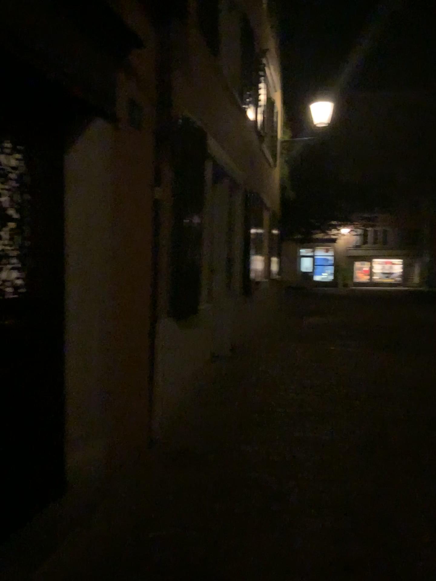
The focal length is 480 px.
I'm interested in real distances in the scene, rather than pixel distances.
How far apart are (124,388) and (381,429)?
2118 mm

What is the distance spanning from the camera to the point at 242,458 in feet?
10.4

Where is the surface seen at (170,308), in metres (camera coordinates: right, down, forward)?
(-0.34, 0.18, 3.50)

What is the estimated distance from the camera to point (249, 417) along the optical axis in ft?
13.0

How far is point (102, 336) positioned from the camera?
8.65ft

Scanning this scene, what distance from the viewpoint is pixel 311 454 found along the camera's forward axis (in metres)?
3.28

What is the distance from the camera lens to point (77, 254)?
2568 millimetres

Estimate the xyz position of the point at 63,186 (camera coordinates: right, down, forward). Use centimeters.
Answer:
(-79, -50, 249)

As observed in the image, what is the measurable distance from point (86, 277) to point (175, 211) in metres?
1.08

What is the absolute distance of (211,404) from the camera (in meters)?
4.25

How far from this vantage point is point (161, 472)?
9.66 ft

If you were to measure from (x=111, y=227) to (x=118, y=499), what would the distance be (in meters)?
1.46

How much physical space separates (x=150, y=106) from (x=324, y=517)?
2.59m

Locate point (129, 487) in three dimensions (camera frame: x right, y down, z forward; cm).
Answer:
(-49, 114, 271)

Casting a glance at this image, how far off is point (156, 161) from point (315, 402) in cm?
257

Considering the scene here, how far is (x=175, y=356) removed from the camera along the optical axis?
3721 millimetres

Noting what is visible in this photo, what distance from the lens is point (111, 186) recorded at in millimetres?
2619
